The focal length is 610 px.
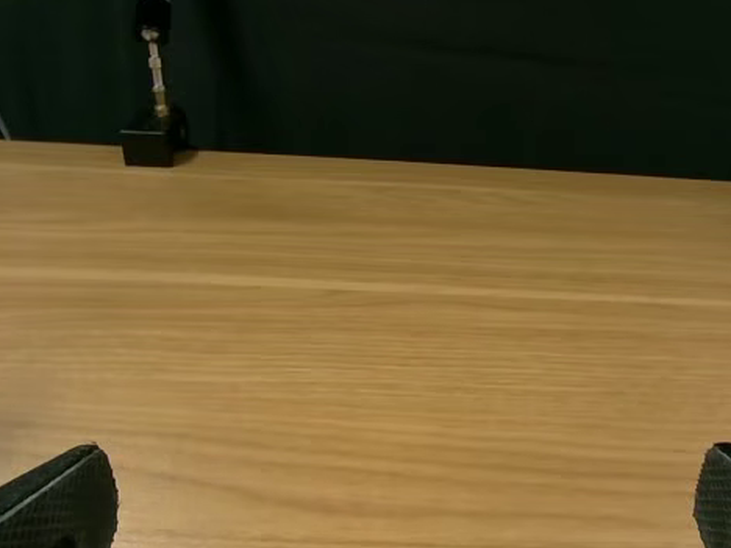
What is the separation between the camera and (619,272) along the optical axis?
1.465ft

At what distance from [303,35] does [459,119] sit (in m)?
0.193

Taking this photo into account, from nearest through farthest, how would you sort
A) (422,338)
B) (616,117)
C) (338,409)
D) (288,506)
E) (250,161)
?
1. (288,506)
2. (338,409)
3. (422,338)
4. (250,161)
5. (616,117)

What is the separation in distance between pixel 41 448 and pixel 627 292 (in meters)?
0.370

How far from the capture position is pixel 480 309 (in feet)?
1.319

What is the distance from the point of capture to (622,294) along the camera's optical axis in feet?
1.383

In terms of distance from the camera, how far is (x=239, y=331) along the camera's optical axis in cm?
37.6

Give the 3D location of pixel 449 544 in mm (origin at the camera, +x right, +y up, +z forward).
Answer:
(36, -115, 258)

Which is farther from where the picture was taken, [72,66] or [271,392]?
[72,66]

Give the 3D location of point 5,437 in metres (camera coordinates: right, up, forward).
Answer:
(-0.174, -0.079, 0.303)

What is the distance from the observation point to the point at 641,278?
44.1cm

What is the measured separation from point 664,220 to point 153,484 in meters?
0.457

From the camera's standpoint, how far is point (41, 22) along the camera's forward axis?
25.15 inches

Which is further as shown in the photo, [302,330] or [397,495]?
[302,330]

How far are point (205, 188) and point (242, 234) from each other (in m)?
0.095

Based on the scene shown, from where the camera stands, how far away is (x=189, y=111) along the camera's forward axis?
2.285ft

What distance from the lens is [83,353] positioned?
35.7 centimetres

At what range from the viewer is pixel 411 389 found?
33.7 cm

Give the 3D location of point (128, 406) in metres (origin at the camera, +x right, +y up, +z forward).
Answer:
(-0.122, -0.069, 0.322)

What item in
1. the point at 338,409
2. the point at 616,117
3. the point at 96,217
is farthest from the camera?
the point at 616,117

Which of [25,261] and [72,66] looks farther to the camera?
[72,66]

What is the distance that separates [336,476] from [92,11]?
57.1 cm

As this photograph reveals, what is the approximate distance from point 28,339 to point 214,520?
17.9cm
